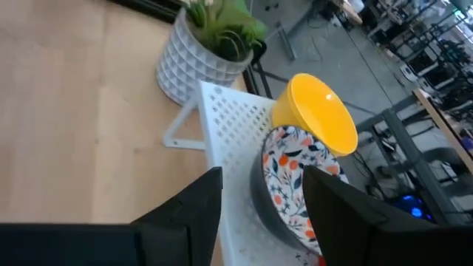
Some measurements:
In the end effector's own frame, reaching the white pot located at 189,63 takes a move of 3.3 in left, 1.2 in up and 10.7 in forward.
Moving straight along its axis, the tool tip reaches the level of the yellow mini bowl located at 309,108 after 9.8 in.
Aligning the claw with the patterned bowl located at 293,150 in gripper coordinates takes 1.8 in right and 1.8 in down.
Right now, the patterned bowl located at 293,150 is 5.8 in from the gripper tips.
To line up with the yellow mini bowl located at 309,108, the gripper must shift right.
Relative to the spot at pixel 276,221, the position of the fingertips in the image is higher.
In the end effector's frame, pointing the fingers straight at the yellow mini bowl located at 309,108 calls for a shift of 3.7 in right and 1.3 in down.
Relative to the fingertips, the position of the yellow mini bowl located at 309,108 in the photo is higher.
